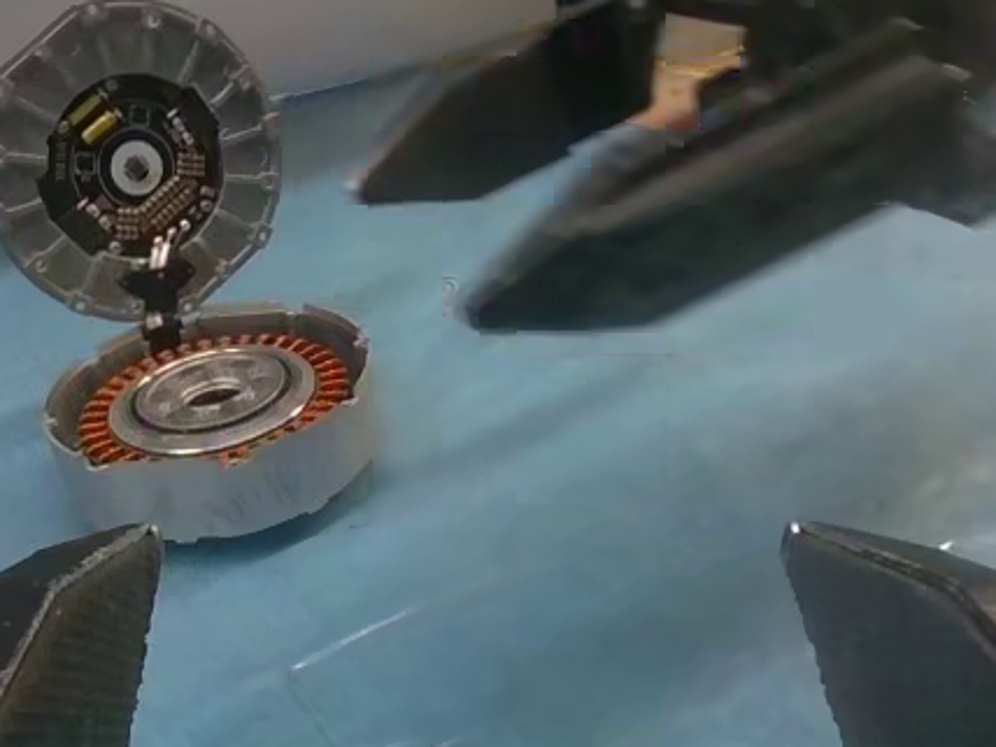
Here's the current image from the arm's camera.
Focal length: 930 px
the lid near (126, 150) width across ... 83 millimeters
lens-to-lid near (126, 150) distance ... 249 millimeters
